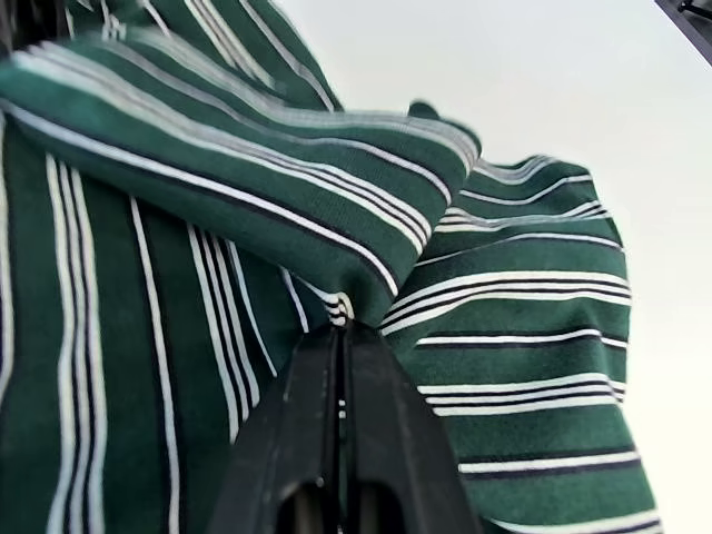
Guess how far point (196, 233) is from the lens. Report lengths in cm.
11.9 cm
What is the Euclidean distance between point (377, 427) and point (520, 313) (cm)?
9.3 cm
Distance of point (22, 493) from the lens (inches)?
3.9 in
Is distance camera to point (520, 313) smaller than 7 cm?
nope
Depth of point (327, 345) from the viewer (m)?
0.080 m
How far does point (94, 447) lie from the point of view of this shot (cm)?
10.8 cm
